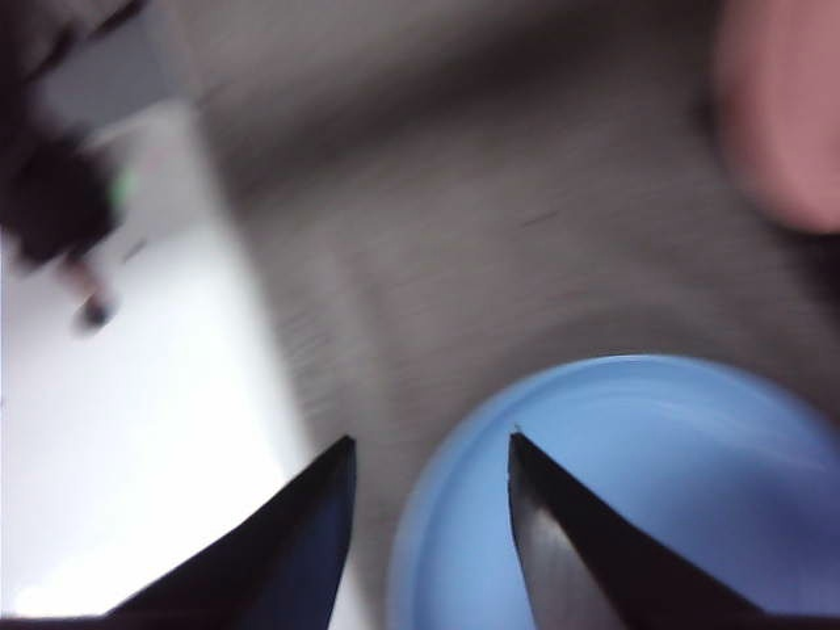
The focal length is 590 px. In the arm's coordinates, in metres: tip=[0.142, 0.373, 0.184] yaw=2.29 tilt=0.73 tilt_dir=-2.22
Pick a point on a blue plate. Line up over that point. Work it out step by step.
Blue plate: pixel (706, 456)
Spot straight below the gripper: (486, 491)
Error right in the image ~ 0.097 m
Error up in the image ~ 0.016 m
Image right, in the arm's axes = (cos(yaw), sin(yaw)) = (cos(2.29), sin(2.29)) = (-0.659, 0.752)
Image up, in the arm's axes = (-sin(yaw), cos(yaw)) = (-0.752, -0.659)
Move = error right * image right + error up * image up = 0.097 * (-0.659, 0.752) + 0.016 * (-0.752, -0.659) = (-0.076, 0.062) m
Target = tip + move = (0.142, 0.373) + (-0.076, 0.062) = (0.066, 0.435) m
Distance to move = sqrt((-0.076)**2 + 0.062**2) = 0.098 m
Lined up before moving (within 0.02 m)? 0.098 >= 0.02, so no
